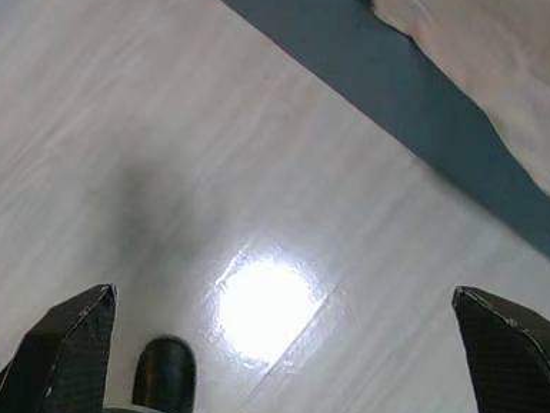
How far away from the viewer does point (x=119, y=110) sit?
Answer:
The camera is 65.7 centimetres from point (x=119, y=110).
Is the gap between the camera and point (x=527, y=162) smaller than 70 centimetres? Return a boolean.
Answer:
true
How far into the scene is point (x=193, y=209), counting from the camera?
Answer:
Looks like 65.4 centimetres.
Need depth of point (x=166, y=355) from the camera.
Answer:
I'd estimate 61.8 centimetres.
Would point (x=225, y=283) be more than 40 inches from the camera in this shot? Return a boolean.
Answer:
false
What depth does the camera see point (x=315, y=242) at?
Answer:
Roughly 66.5 centimetres.
